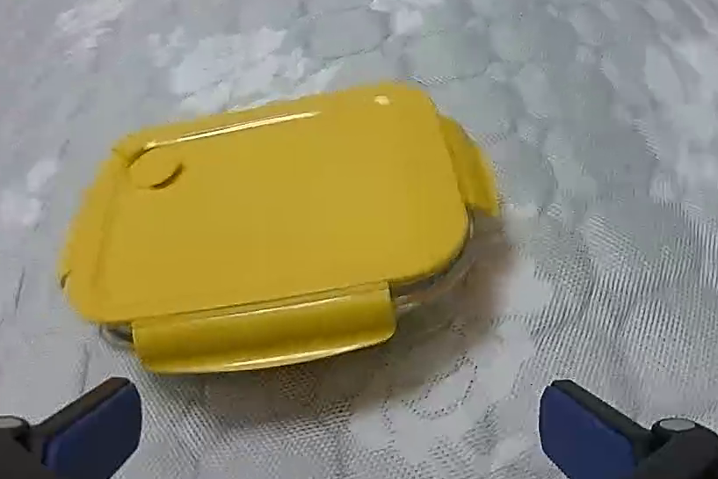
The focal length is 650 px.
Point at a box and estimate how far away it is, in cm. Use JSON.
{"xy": [267, 229], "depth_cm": 31.6}
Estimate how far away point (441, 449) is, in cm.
28.9
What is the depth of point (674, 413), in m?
0.273
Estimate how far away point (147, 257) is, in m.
0.317
